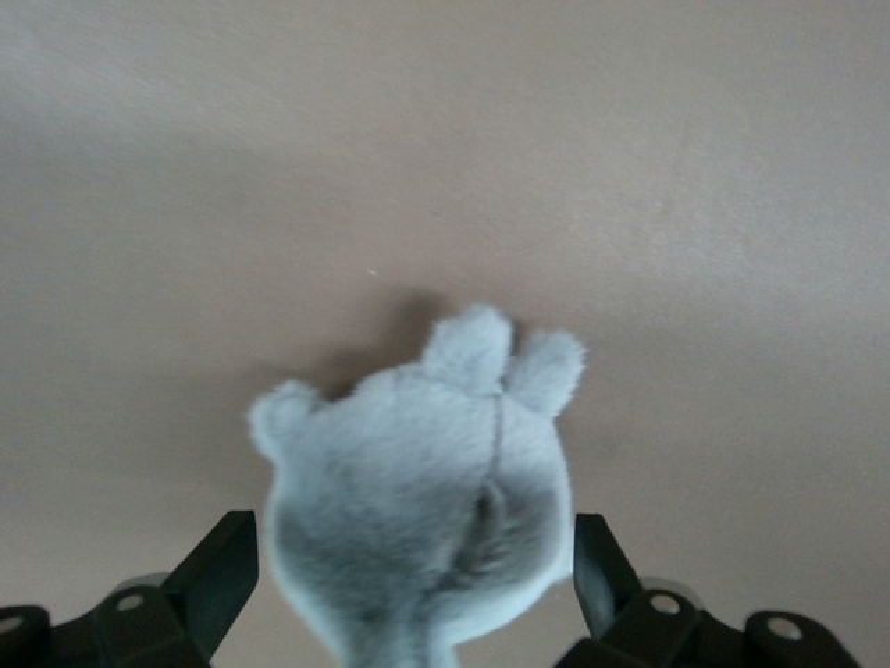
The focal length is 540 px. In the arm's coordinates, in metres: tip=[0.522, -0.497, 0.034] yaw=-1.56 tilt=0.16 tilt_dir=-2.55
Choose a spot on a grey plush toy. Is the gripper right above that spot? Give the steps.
Grey plush toy: at (417, 489)
Spot straight below the gripper: (415, 543)
Offset right in the image: about 0.001 m
Offset up in the image: about 0.028 m
Image right, in the arm's axes = (cos(yaw), sin(yaw)) = (cos(-1.56), sin(-1.56)) = (0.011, -1.000)
Image up, in the arm's axes = (-sin(yaw), cos(yaw)) = (1.000, 0.011)
Move = offset right * image right + offset up * image up = 0.001 * (0.011, -1.000) + 0.028 * (1.000, 0.011) = (0.028, -0.001) m
New position = tip + move = (0.522, -0.497) + (0.028, -0.001) = (0.550, -0.498) m
Distance to move = sqrt(0.028^2 + (-0.001)^2) = 0.028 m
Lined up (within 0.02 m)? 0.028 >= 0.02, so no
